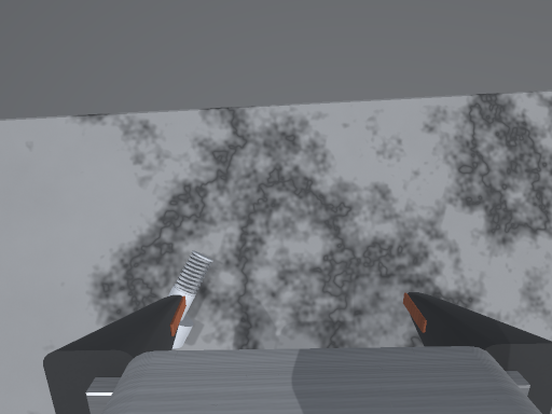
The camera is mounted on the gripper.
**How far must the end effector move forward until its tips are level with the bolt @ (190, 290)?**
around 6.5 centimeters

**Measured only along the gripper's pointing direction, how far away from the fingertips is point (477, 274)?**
around 9.9 centimeters

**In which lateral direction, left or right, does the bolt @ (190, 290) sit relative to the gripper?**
left

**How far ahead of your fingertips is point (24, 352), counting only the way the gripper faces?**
around 6.2 centimeters

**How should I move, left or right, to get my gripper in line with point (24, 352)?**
left

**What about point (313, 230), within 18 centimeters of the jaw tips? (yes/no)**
yes

